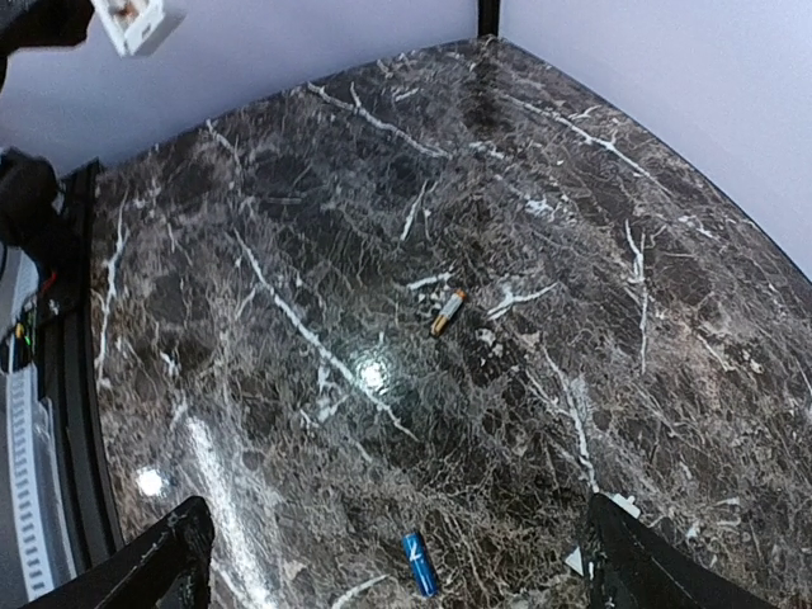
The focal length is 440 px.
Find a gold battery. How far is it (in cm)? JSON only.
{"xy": [458, 297], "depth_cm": 34.6}
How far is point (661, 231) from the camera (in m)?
0.383
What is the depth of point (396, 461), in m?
0.286
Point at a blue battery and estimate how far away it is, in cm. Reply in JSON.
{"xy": [412, 542], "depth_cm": 25.1}
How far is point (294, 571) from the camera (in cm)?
24.6
